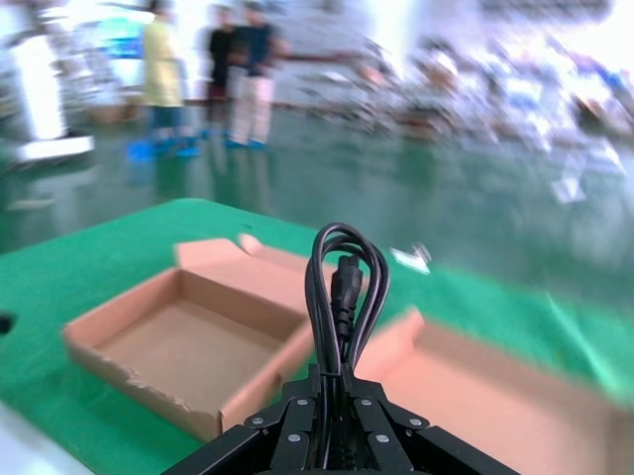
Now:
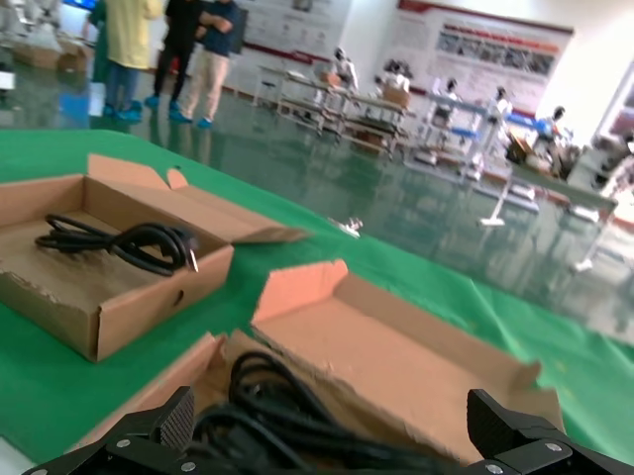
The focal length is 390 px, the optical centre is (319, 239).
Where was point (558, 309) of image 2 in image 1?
out of view
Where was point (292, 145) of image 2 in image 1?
[344, 149]
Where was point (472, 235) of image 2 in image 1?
[548, 212]
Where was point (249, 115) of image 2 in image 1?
[296, 126]
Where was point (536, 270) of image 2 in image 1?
[629, 241]
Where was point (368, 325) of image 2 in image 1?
[450, 377]
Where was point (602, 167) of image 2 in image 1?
out of view
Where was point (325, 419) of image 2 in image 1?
out of view
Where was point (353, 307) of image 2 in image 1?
[433, 357]
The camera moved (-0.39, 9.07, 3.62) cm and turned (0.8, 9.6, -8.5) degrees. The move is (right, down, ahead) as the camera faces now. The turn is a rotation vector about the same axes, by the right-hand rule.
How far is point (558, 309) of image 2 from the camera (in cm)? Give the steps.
In image 1: out of view, so can't triangulate
Depth by eye: about 218.7 cm
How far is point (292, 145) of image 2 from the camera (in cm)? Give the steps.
In image 1: (344, 149)
Lens distortion: small
Corrected for the turn = (344, 149) rotated by (-0.8, -9.6, 8.5) degrees = (291, 154)
Parallax in y = 154 - 145 = 9 px, too small to triangulate
Depth by eye: about 376.2 cm
